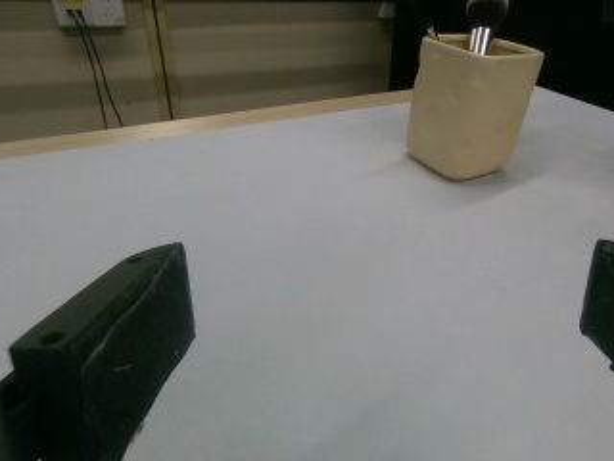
| estimated depth of pixel (16, 175) | 348 millimeters |
| estimated depth of the cup at (471, 95) | 316 millimeters |
| estimated depth of pixel (321, 369) | 202 millimeters |
| estimated depth of pixel (371, 193) | 345 millimeters |
